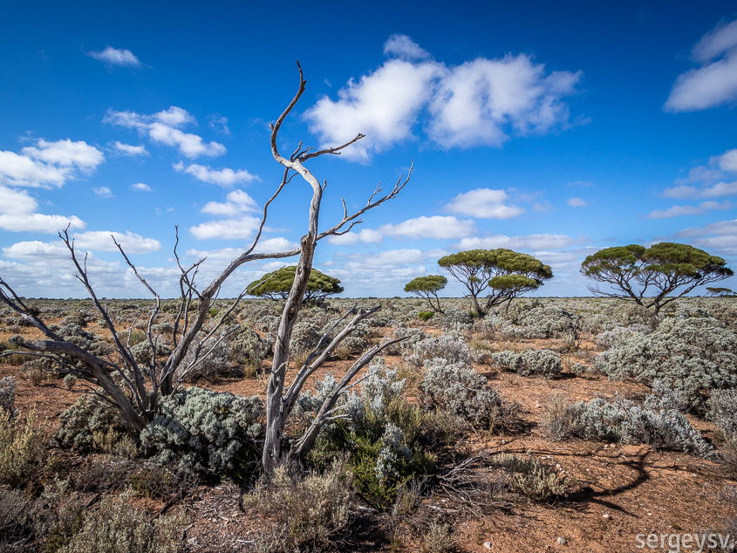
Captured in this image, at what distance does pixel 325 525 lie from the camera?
11.8 feet

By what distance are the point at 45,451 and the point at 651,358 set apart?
12.3 metres

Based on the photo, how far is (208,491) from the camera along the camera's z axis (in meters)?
4.35

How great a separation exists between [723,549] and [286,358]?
498cm

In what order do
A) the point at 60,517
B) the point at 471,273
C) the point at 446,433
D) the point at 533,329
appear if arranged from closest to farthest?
the point at 60,517 → the point at 446,433 → the point at 533,329 → the point at 471,273

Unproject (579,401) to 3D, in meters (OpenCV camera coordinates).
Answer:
(4.04, 2.44, 7.10)

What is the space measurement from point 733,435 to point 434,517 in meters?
5.30

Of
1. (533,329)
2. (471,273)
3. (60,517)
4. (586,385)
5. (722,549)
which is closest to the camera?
(60,517)

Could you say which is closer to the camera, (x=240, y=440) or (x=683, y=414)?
(x=240, y=440)

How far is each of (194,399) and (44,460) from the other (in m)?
1.99

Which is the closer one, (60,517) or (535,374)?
(60,517)

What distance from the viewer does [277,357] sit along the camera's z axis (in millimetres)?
3720

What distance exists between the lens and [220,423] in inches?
183

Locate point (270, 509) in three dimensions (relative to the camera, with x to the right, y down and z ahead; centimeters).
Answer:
(-106, 252, 375)

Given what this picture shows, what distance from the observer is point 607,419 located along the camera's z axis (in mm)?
6557

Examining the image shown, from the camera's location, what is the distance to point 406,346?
1232cm

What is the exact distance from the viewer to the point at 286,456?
13.4ft

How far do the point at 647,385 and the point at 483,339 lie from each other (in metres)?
6.21

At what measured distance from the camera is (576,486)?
490 centimetres

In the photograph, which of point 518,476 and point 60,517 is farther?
point 518,476

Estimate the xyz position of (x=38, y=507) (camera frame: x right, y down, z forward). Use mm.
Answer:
(-3385, 2374, 3423)

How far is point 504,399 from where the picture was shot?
297 inches

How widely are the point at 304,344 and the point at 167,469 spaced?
7.57 m
